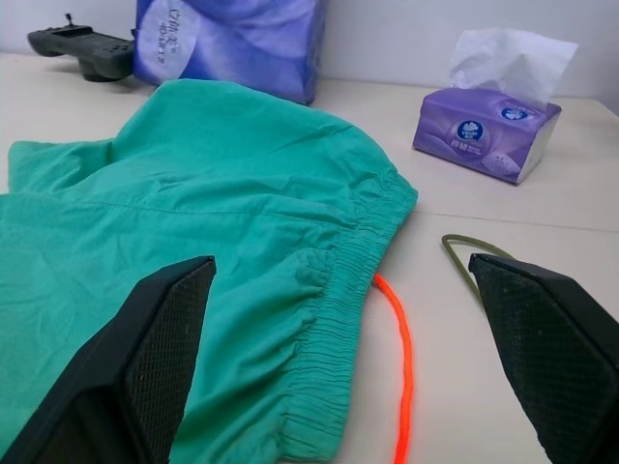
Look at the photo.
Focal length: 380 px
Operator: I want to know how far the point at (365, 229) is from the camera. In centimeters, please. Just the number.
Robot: 27
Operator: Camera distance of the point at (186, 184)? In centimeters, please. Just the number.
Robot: 30
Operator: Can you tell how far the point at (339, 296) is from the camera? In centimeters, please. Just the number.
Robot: 22
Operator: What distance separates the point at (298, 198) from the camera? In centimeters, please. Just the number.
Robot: 29
